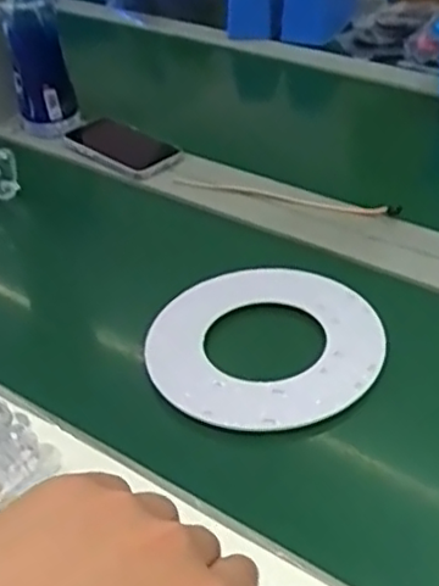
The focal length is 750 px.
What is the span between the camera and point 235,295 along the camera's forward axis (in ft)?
2.221

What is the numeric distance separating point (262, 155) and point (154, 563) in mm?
1141

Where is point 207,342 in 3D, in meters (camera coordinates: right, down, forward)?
(-0.009, 0.043, 0.638)

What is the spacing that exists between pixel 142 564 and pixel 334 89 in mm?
1083

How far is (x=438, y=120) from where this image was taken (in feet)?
3.352

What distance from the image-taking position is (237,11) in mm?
1188

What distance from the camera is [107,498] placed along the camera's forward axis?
10.10 inches

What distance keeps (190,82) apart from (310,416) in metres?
0.833

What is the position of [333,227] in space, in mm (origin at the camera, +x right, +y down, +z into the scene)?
(118, -67, 777)

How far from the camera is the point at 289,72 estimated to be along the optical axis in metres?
1.222

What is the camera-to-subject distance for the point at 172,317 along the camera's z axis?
0.664m

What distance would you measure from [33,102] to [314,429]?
0.600 metres

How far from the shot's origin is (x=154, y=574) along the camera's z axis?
0.761ft

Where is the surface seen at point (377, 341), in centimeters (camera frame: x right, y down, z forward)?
(12.9, 4.0, 60.6)

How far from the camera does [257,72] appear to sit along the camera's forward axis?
1230 millimetres

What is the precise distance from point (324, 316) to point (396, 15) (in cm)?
67.9

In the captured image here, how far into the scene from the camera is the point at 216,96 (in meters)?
1.257

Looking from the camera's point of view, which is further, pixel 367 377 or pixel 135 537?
pixel 367 377

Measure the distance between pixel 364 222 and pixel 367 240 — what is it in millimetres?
28
